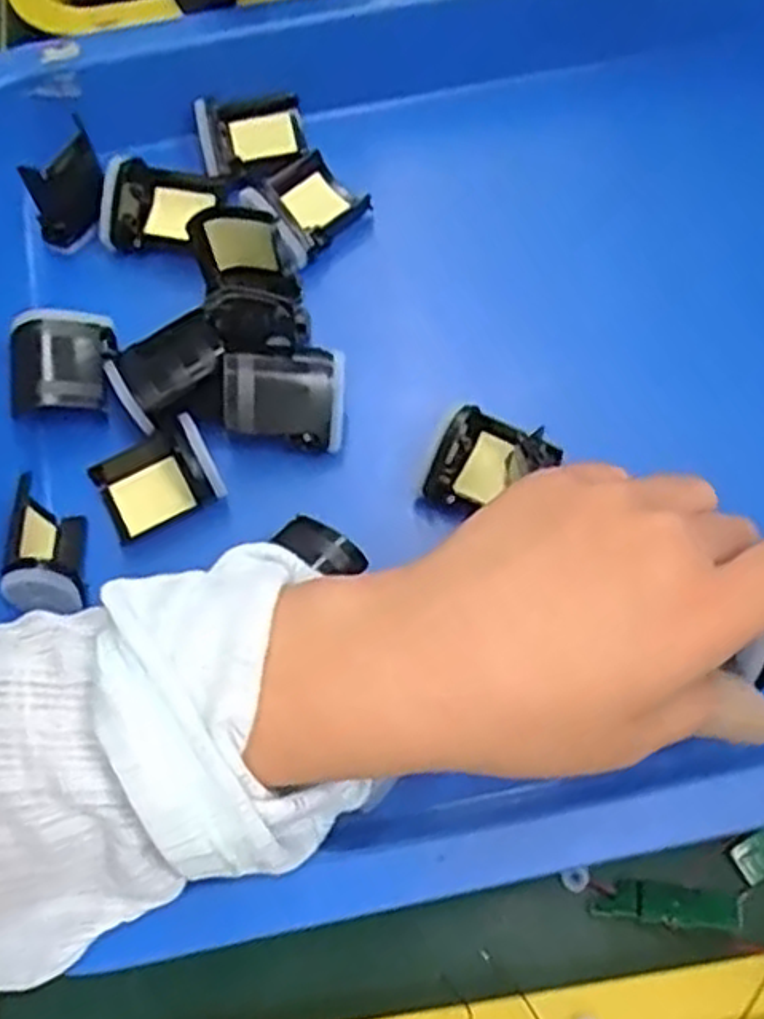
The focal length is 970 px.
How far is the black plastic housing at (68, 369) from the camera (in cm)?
35.0
